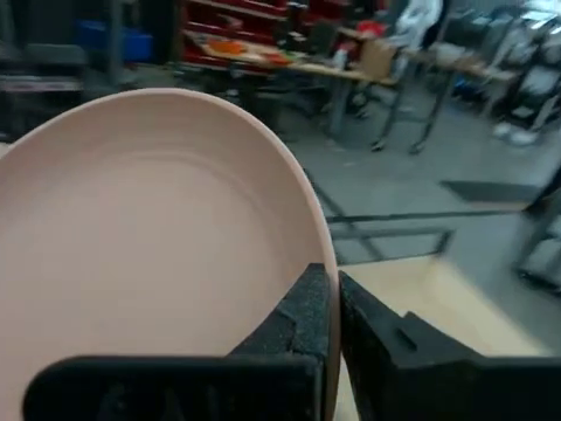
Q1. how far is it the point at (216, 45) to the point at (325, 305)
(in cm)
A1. Close to 321.2 centimetres.

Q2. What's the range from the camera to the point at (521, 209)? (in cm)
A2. 336.8 centimetres.

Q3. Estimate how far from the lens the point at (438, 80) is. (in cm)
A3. Depth: 432.6 centimetres.

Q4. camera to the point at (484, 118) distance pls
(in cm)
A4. That's 552.3 centimetres.

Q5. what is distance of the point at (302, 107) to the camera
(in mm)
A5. It's roughly 4245 millimetres from the lens.

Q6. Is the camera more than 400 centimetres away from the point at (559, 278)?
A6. No

